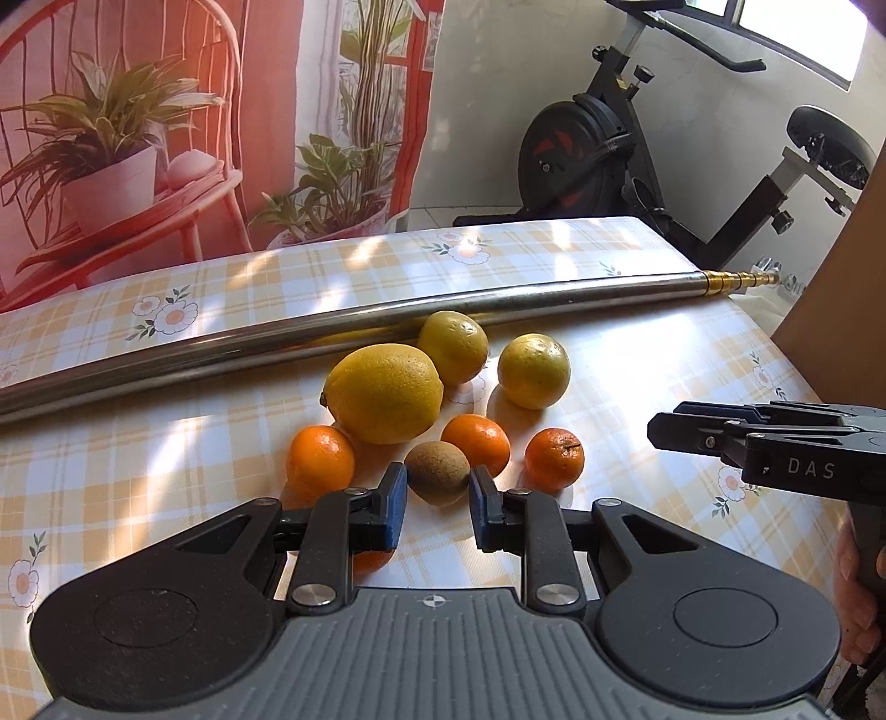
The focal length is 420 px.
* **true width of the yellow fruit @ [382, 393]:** 5.9 cm
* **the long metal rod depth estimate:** 25.2 cm
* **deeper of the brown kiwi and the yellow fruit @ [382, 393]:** the yellow fruit
